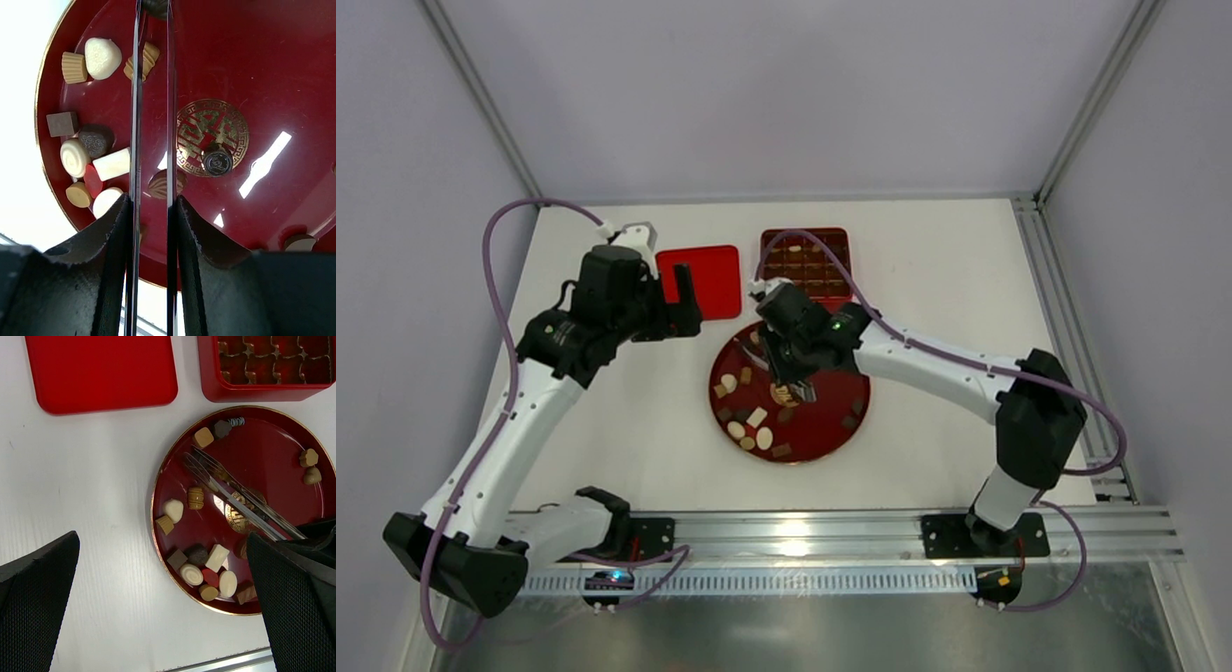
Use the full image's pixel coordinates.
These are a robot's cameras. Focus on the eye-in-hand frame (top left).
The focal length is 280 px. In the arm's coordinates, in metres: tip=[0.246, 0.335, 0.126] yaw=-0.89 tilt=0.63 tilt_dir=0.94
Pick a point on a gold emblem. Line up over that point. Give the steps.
Gold emblem: at (212, 137)
Spot straight below the gripper: (175, 157)
Offset right in the picture ~ 0.031 m
Offset up in the picture ~ 0.020 m
Picture right, in the arm's axes = (cos(yaw), sin(yaw)) = (cos(-0.89), sin(-0.89)) = (0.629, -0.777)
Picture up, in the arm's axes = (-sin(yaw), cos(yaw)) = (0.777, 0.629)
Move = offset right * picture right + offset up * picture up = 0.031 * (0.629, -0.777) + 0.020 * (0.777, 0.629) = (0.035, -0.012) m
Target = tip + move = (0.246, 0.335) + (0.035, -0.012) = (0.281, 0.323) m
Distance to move = sqrt(0.035**2 + (-0.012)**2) = 0.037 m
Lined up before moving (within 0.02 m)? 0.037 >= 0.02, so no
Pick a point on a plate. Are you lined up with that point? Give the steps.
Plate: at (269, 69)
Spot straight below the gripper: (175, 157)
Offset right in the picture ~ 0.072 m
Offset up in the picture ~ 0.075 m
Picture right, in the arm's axes = (cos(yaw), sin(yaw)) = (cos(-0.89), sin(-0.89)) = (0.629, -0.777)
Picture up, in the arm's axes = (-sin(yaw), cos(yaw)) = (0.777, 0.629)
Move = offset right * picture right + offset up * picture up = 0.072 * (0.629, -0.777) + 0.075 * (0.777, 0.629) = (0.104, -0.009) m
Target = tip + move = (0.246, 0.335) + (0.104, -0.009) = (0.350, 0.326) m
Distance to move = sqrt(0.104**2 + (-0.009)**2) = 0.104 m
Lined up (within 0.02 m)? 0.104 >= 0.02, so no
